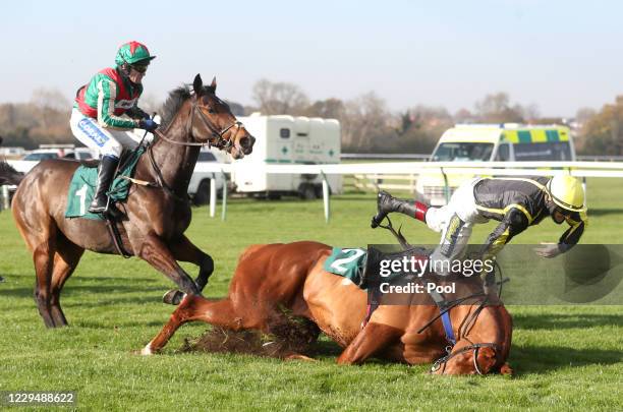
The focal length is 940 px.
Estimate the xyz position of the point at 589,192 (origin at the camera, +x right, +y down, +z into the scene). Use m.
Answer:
(10.75, -0.51, 36.16)

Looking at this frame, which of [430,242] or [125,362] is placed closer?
[125,362]

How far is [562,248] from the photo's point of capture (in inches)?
242

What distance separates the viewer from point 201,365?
5.88 meters

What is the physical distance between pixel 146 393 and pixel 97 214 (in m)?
2.89

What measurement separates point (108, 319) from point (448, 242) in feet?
11.9

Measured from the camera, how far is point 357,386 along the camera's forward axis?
214 inches

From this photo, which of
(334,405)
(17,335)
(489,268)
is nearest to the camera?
(334,405)

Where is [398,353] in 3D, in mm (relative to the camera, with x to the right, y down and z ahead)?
(552, 936, 5938)

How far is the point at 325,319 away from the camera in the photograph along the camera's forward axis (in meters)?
6.07

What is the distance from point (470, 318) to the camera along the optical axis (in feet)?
18.6

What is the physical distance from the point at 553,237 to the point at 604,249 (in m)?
10.2

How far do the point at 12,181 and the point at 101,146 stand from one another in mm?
1455

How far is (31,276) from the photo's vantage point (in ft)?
38.8

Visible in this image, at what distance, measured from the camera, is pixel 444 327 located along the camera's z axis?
5.74m

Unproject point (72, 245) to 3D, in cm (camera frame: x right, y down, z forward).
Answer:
(-215, 36, 845)

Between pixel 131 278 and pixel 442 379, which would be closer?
pixel 442 379

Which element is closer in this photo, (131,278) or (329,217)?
(131,278)

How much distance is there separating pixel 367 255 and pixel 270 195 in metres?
24.2

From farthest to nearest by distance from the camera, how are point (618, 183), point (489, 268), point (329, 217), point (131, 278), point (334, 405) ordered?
point (618, 183), point (329, 217), point (131, 278), point (489, 268), point (334, 405)

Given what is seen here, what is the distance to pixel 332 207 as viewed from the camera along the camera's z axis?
86.6 feet

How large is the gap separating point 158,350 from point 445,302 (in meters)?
1.99

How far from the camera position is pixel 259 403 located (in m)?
4.97
